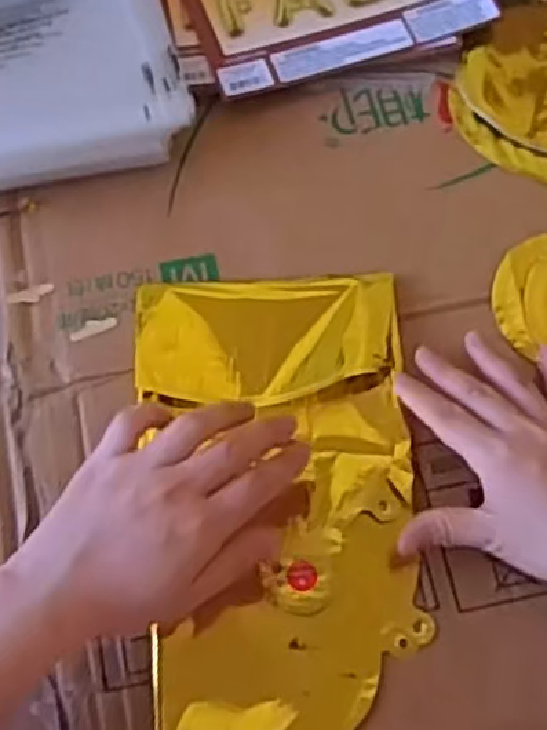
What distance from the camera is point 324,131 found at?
0.587 meters

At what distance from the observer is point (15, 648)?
387 millimetres

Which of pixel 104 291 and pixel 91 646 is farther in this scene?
pixel 104 291

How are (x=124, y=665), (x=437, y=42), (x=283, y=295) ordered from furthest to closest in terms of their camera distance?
(x=437, y=42) > (x=283, y=295) > (x=124, y=665)

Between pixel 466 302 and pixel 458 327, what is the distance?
0.017m

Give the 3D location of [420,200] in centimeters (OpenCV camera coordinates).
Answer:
(9.0, -10.0, 56.4)

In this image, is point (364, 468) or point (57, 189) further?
point (57, 189)

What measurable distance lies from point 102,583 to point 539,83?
41.2 centimetres

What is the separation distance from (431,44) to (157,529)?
1.224 feet

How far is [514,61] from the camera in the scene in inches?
23.52

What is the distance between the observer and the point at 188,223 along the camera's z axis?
0.561 metres

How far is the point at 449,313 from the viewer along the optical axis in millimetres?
530

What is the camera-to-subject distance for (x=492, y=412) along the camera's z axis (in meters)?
0.463

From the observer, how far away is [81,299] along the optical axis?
0.537m

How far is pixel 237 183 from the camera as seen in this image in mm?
572

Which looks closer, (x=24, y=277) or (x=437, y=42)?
(x=24, y=277)

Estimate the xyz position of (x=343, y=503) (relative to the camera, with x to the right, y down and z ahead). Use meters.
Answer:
(0.037, 0.073, 0.486)

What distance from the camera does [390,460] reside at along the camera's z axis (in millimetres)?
495

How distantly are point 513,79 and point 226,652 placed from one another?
39.4 cm

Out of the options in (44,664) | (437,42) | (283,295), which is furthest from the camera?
(437,42)

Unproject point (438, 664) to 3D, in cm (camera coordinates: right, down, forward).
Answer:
(8.2, 15.0, 46.3)

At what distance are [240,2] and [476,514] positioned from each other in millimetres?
374
